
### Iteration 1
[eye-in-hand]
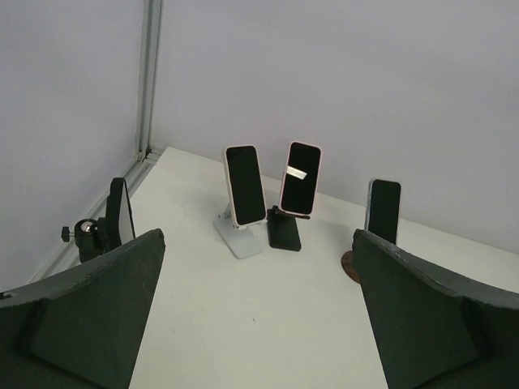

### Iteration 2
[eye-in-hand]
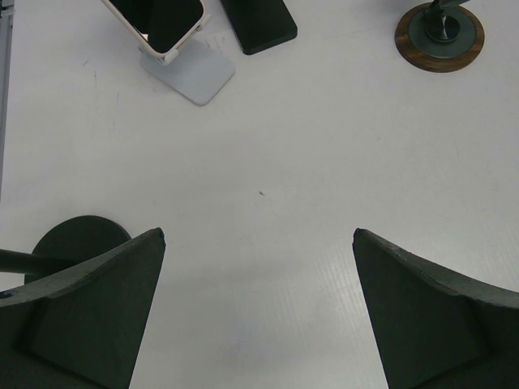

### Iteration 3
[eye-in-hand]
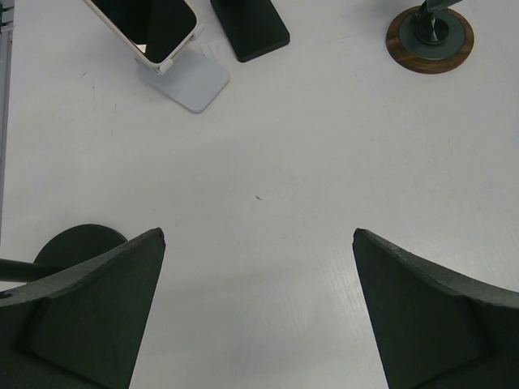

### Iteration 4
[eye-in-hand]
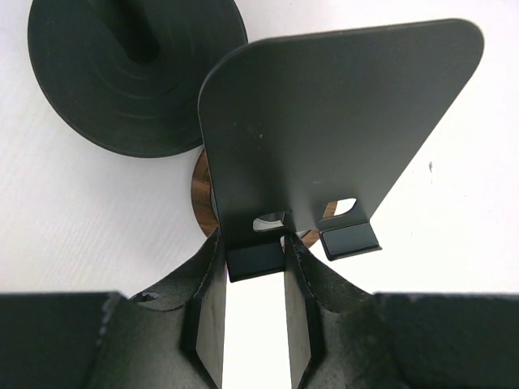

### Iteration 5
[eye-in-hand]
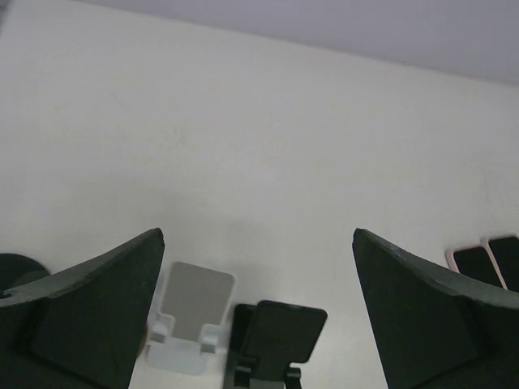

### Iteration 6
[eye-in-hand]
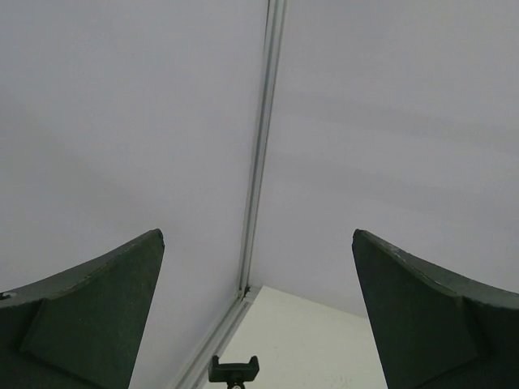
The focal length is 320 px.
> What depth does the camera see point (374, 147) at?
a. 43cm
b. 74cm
b
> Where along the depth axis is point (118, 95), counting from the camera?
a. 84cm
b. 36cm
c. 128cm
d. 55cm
b
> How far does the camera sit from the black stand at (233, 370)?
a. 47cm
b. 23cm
a
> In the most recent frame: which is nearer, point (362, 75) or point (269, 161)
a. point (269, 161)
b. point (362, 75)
b
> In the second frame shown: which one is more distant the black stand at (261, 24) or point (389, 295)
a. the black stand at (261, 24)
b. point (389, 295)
a
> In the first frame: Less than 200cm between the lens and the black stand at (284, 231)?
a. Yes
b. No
a
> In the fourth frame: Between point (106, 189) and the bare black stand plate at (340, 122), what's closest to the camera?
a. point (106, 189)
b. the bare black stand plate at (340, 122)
b
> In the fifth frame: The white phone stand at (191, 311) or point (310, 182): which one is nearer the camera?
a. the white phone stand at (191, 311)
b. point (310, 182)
a
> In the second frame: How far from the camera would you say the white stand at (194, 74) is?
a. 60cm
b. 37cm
b
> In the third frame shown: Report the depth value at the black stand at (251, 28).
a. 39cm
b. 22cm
a
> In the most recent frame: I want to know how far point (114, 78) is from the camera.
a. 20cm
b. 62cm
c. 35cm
c
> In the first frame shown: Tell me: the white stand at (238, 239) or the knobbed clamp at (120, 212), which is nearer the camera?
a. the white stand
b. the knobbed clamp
b
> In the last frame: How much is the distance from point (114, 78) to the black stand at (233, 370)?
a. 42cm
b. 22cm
a
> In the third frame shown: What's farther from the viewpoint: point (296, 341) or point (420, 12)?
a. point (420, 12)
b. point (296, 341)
a
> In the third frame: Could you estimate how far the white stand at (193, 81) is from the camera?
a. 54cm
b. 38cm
b
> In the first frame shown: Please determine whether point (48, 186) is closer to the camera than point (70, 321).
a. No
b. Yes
a
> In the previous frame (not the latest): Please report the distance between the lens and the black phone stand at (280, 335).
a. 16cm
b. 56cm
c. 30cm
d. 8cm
c
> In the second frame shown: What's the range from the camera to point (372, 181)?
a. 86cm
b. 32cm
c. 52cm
b
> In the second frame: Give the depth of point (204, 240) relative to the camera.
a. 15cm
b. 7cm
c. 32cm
c
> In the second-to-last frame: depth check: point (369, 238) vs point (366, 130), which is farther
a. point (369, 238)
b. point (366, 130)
b
